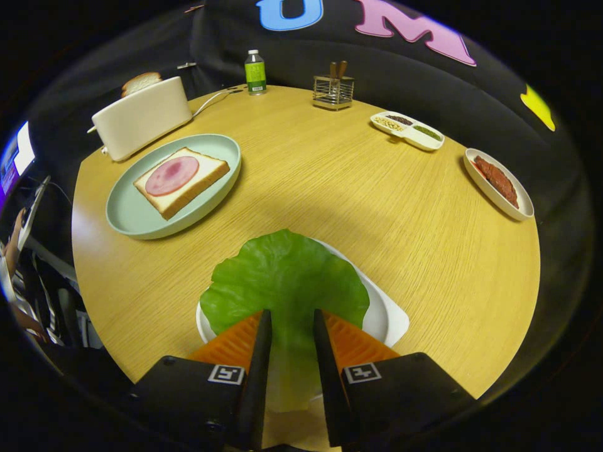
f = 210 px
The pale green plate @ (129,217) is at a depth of 19.0 cm.
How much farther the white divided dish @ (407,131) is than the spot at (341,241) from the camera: 13.2 cm.
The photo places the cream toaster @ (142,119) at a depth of 26.3 cm.
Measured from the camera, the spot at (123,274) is 15.9 cm away.
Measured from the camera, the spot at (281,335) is 12.2 cm away.
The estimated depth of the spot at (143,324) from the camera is 13.0 cm.
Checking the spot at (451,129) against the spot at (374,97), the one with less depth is the spot at (451,129).
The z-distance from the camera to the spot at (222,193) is 20.4 cm.
